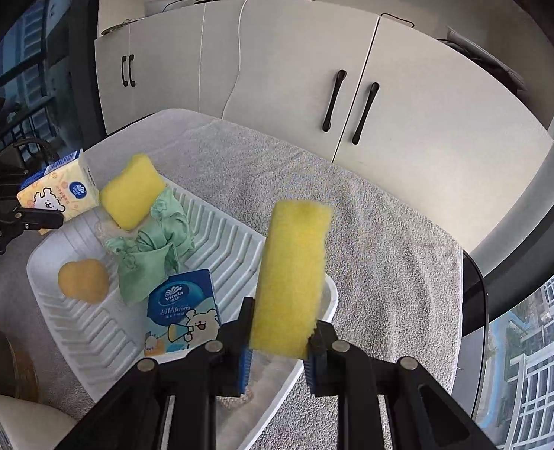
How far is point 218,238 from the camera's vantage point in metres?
0.216

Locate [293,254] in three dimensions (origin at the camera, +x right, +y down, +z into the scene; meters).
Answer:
(0.007, 0.012, 0.088)

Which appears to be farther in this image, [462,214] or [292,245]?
[462,214]

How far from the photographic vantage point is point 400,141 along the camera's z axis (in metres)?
0.348

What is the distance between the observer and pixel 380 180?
417 mm

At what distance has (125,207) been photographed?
0.196m

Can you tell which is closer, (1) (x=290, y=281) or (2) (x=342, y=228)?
(1) (x=290, y=281)

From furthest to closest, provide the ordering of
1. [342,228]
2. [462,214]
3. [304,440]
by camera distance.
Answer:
[462,214], [342,228], [304,440]

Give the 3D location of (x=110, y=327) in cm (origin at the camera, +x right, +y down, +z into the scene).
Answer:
(-14.4, 8.4, 14.2)

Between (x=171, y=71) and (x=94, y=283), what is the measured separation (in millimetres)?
614

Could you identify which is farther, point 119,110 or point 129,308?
point 119,110

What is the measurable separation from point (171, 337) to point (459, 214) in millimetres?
499

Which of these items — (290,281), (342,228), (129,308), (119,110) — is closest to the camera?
(290,281)

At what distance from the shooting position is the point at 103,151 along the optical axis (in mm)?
317

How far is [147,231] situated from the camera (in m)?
0.147

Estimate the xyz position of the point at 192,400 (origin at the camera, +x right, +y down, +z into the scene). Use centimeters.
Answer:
(-2.4, 4.9, 4.7)

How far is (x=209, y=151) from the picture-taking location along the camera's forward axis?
0.336m

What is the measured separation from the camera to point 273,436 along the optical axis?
0.365 feet

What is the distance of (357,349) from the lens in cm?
7.1

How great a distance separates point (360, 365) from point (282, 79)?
47.0 centimetres

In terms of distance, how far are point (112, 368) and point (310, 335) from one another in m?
0.167

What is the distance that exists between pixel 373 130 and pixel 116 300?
451 millimetres

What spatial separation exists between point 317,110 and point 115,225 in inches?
15.23
